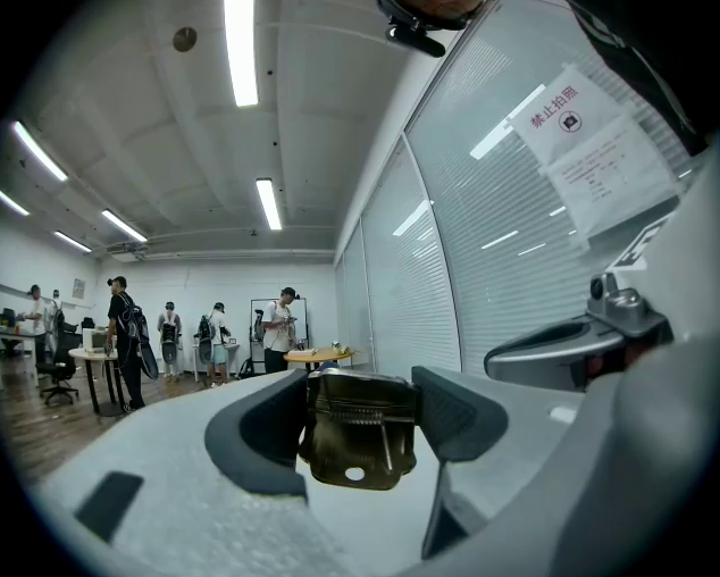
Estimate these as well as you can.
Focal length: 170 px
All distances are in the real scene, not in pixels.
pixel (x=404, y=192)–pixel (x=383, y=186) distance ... 0.4m.
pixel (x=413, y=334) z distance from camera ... 1.0m.
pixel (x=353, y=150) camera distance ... 2.2m.
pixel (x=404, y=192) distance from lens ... 1.1m.
